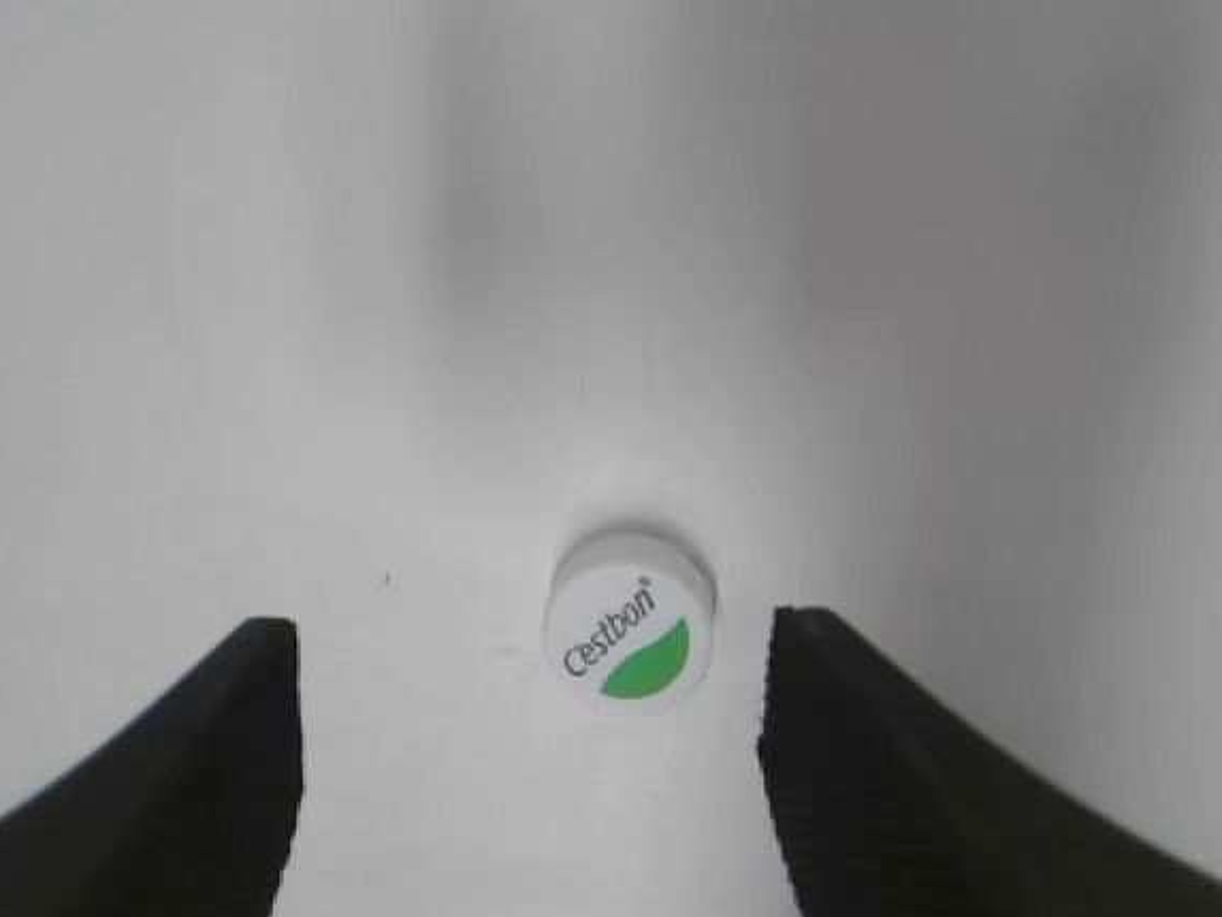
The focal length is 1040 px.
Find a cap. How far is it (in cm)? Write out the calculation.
Position in the image: (630, 619)
Edge pixels: (621, 703), (640, 525)
Apparent size = √((640 − 621)² + (703 − 525)²) = 179 px
Physical size ≈ 3.3 cm
Distance = focal length × physical size / apparent size = 1040 × 3.3 / 179 = 19.2 cm
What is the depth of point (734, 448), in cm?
18.8
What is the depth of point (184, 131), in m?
0.18
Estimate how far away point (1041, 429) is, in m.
0.18
